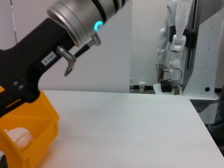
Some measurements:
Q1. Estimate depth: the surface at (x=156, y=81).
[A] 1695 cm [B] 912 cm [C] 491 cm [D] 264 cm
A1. [D]

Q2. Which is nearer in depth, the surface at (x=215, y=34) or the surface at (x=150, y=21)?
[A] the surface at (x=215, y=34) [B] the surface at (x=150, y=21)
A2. [A]

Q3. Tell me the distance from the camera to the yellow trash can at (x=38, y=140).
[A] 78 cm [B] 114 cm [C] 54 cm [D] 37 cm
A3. [D]

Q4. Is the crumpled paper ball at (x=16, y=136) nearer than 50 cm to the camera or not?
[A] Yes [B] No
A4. [A]

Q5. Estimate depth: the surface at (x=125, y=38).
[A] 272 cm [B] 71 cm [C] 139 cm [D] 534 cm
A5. [B]

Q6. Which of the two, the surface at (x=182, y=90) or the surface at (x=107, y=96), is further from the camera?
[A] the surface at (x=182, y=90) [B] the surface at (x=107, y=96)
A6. [A]

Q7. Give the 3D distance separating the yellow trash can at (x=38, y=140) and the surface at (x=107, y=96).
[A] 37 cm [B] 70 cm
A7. [A]

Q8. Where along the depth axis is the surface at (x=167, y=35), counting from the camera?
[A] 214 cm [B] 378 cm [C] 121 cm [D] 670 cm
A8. [A]

